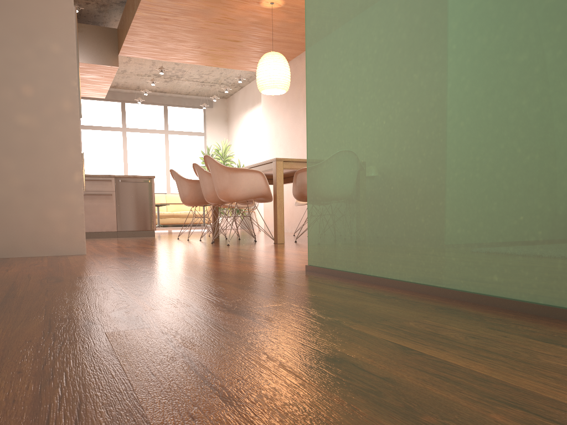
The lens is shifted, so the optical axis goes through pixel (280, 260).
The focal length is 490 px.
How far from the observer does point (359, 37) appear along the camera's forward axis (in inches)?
71.3

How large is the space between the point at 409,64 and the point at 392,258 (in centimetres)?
64

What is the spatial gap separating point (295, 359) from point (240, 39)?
6961 mm

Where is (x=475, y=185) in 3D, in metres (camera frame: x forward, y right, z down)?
(1.35, 0.54, -0.21)

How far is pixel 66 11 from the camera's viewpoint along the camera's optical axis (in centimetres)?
346

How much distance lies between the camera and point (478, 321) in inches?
44.7

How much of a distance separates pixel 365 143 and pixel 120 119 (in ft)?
36.8

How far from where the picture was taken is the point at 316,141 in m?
2.14

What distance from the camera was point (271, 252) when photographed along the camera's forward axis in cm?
357

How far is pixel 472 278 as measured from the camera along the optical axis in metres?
1.38

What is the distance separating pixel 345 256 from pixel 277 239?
2705mm

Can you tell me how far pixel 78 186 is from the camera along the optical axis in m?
3.57

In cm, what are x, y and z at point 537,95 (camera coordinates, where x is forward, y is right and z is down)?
(117, 62, -39)

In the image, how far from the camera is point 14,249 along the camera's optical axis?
3.42m

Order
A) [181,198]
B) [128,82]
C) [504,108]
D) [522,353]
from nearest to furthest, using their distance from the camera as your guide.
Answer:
1. [522,353]
2. [504,108]
3. [181,198]
4. [128,82]

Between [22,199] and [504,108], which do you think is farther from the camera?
[22,199]

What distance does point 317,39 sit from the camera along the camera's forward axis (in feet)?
6.84

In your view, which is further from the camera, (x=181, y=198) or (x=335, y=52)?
(x=181, y=198)

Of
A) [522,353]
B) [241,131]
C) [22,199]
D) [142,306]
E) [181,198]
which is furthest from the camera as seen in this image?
[241,131]

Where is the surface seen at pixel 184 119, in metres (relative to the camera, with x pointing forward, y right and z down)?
(12.43, -2.43, -3.57)

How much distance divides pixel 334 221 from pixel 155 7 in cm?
509

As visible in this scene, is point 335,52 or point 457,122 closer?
point 457,122

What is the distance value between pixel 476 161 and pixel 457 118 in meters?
0.15
